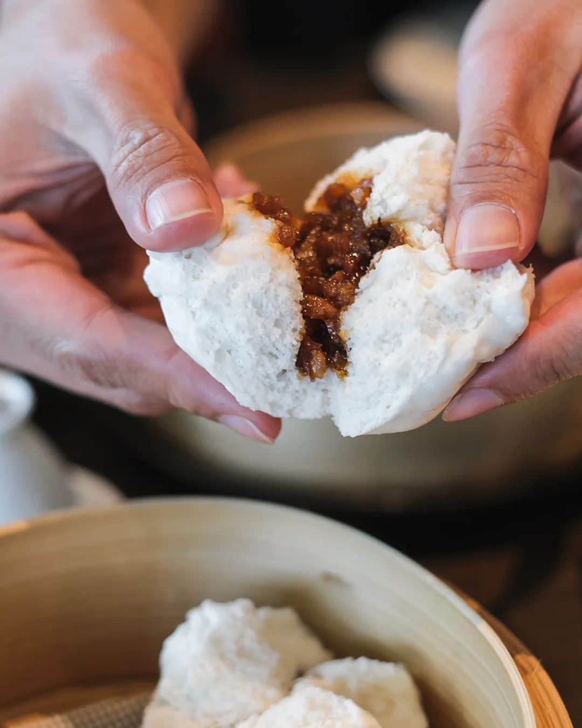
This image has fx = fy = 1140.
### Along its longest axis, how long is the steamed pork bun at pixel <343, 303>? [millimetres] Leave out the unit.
83

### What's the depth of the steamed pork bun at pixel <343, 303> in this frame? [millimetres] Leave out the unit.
261

